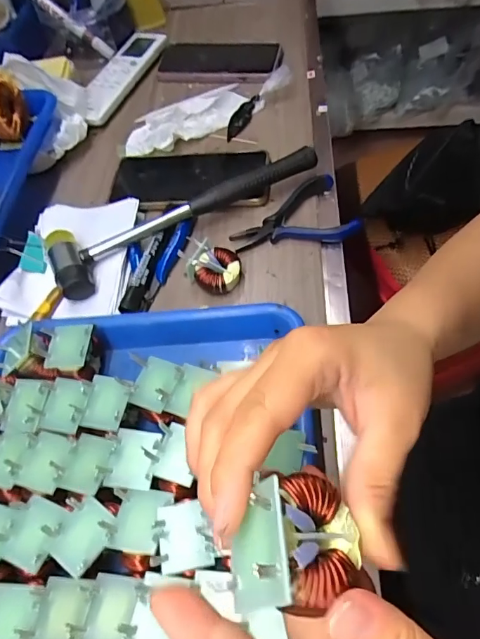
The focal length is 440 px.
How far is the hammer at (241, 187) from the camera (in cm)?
42.7
